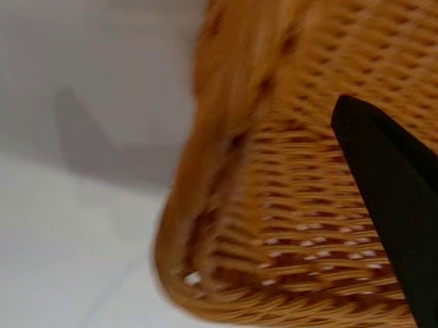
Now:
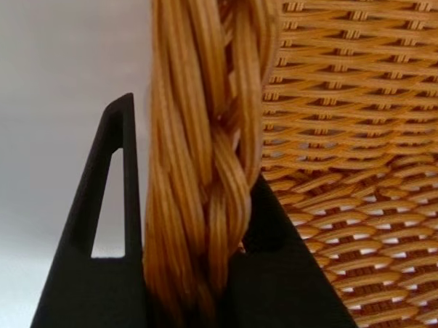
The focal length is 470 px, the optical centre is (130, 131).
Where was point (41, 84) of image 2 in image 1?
[116, 6]
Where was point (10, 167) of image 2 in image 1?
[78, 81]
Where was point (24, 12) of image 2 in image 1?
out of view
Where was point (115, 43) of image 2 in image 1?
out of view
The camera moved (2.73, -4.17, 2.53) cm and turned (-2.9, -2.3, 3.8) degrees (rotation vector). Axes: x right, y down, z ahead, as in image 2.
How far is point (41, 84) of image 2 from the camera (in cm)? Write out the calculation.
In image 1: (116, 6)
Lens distortion: small
Without the rotation = (116, 6) rotated by (2.9, 2.3, -3.8) degrees = (126, -19)
Shift in y = -19 − 84 = -103 px
Pixels from centre = -19 − 131 = -150 px
Depth = (focal length × move down − pixels from centre × move ahead) ÷ shift = (470 × (-4.17) − (-150) × 2.53) ÷ (-103) = (-1959.9 − (-379.5)) ÷ (-103) = -1580.4 ÷ (-103) = 15.3 cm
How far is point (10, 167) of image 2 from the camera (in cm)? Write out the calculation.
In image 1: (78, 81)
Lens distortion: small
Without the rotation = (78, 81) rotated by (2.9, 2.3, -3.8) degrees = (93, 60)
Shift in y = 60 − 167 = -107 px
Pixels from centre = 60 − 131 = -71 px
Depth = (focal length × move down − pixels from centre × move ahead) ÷ shift = (470 × (-4.17) − (-71) × 2.53) ÷ (-107) = (-1959.9 − (-179.63)) ÷ (-107) = -1780.27 ÷ (-107) = 16.6 cm
